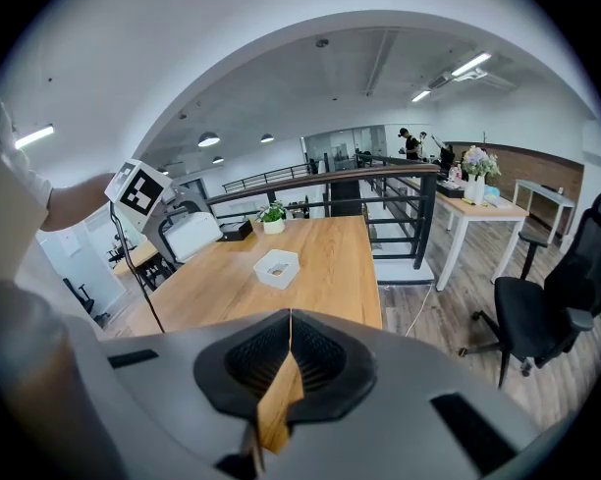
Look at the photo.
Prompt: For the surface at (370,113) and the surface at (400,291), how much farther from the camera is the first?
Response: Something like 3.0 meters.

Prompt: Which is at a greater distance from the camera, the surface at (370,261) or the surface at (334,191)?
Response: The surface at (334,191) is the more distant one.

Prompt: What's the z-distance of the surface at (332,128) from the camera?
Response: 4.8 meters or so.

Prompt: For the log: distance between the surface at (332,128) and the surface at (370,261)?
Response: About 6.2 meters.

